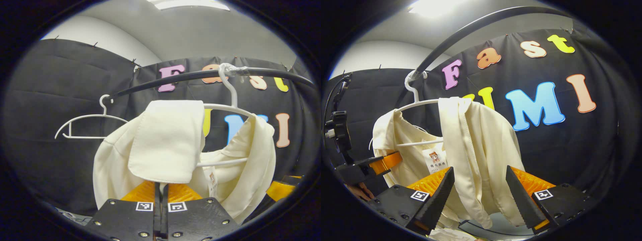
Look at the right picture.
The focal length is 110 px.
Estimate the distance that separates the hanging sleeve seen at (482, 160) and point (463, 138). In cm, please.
Looks like 6.6 cm.

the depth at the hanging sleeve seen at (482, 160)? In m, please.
0.197 m from the camera.

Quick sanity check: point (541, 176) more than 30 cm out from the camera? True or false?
True

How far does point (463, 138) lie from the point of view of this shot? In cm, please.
18.2 cm, roughly.

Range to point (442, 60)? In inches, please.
It's about 78.3 in away.

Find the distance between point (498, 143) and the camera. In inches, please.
That's 8.0 in.

